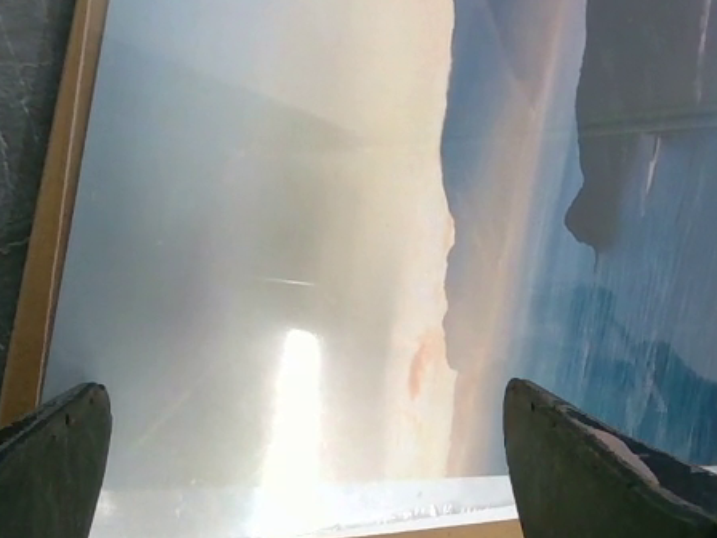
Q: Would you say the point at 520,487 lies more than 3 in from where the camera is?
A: yes
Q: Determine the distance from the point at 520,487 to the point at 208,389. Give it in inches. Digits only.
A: 3.0
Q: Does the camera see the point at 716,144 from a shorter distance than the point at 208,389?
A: no
